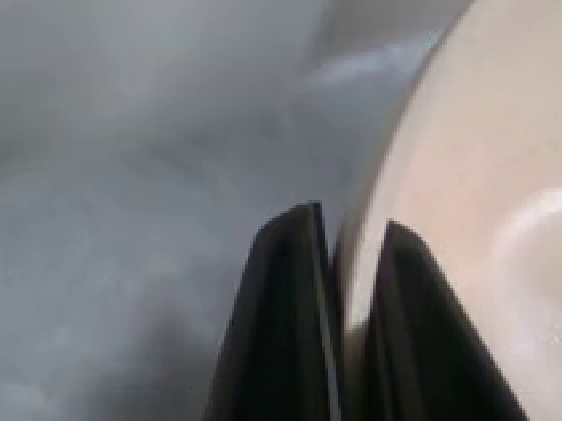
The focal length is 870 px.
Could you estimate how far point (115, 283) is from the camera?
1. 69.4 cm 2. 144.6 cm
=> 1
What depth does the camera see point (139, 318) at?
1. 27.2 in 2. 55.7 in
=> 1
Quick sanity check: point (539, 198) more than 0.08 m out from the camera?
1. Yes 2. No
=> 1
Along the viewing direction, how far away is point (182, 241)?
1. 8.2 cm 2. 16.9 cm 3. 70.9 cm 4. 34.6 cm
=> 3
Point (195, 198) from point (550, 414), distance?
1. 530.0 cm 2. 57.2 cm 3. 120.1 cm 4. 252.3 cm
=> 2
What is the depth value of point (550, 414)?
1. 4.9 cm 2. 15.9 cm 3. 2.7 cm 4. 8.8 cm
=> 2
